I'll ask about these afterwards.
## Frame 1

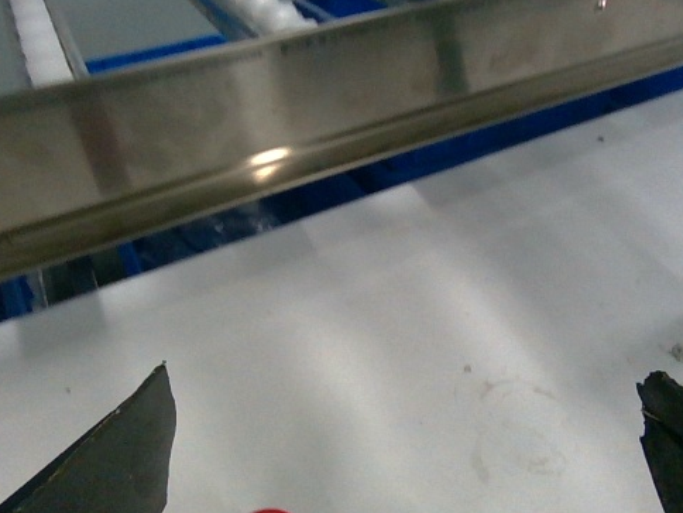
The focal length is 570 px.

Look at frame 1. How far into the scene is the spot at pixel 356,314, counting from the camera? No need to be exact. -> Roughly 403 millimetres.
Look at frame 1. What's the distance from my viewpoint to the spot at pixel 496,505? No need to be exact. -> Roughly 320 millimetres.
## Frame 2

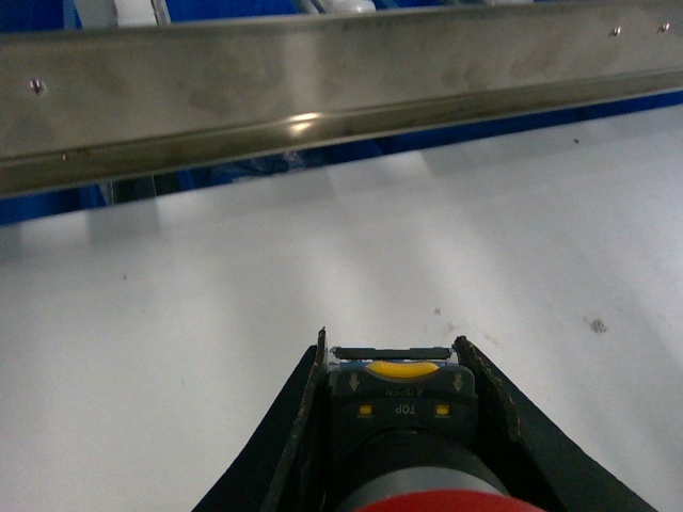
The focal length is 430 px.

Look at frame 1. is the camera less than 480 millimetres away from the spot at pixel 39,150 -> Yes.
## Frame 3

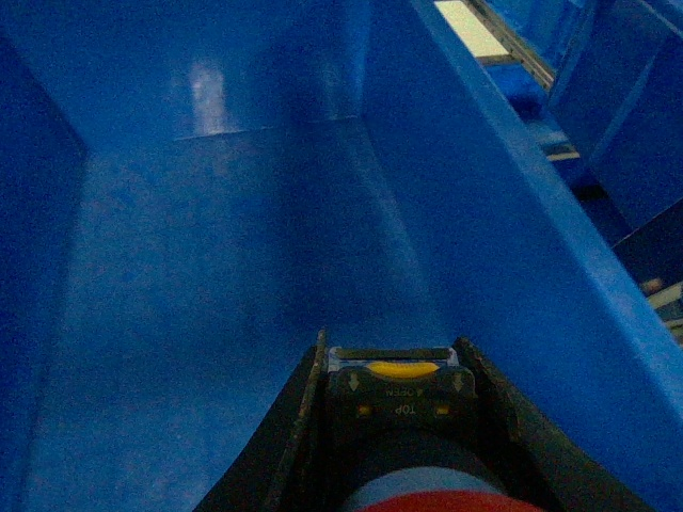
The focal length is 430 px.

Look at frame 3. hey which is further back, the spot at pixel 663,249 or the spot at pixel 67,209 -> The spot at pixel 67,209.
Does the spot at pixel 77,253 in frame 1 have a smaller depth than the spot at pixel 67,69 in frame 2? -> No.
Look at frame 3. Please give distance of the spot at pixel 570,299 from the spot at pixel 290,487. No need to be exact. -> Roughly 166 millimetres.
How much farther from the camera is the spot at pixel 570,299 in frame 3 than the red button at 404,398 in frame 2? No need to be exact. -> 109 millimetres.
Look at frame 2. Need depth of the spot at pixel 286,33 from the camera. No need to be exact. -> Roughly 243 millimetres.
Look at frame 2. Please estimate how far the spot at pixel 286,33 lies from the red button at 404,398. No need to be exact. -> Roughly 231 millimetres.
